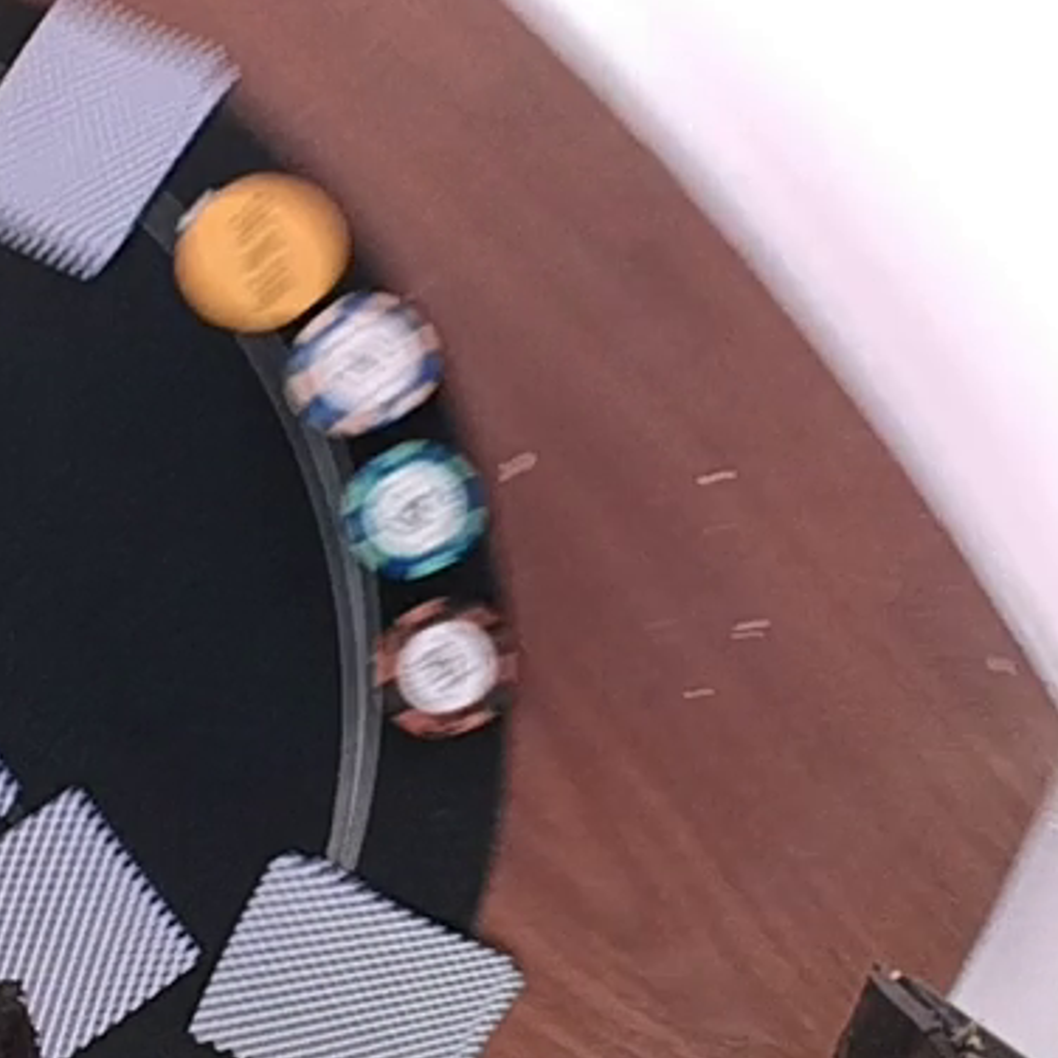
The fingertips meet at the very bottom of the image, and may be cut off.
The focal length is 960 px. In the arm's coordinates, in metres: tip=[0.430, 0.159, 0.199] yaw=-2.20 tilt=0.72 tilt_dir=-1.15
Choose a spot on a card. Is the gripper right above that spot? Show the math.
Card: pixel (350, 994)
Spot straight below the gripper: (192, 856)
Gap right in the image ~ 0.047 m
Gap up in the image ~ -0.045 m
Image right, in the arm's axes = (cos(yaw), sin(yaw)) = (cos(-2.20), sin(-2.20)) = (-0.589, -0.808)
Image up, in the arm's axes = (-sin(yaw), cos(yaw)) = (0.808, -0.589)
Move = gap right * image right + gap up * image up = 0.047 * (-0.589, -0.808) + (-0.045) * (0.808, -0.589) = (-0.064, -0.011) m
Target = tip + move = (0.430, 0.159) + (-0.064, -0.011) = (0.366, 0.148) m
Length of the move = sqrt((-0.064)**2 + (-0.011)**2) = 0.065 m
Lined up (within 0.02 m)? 0.065 >= 0.02, so no
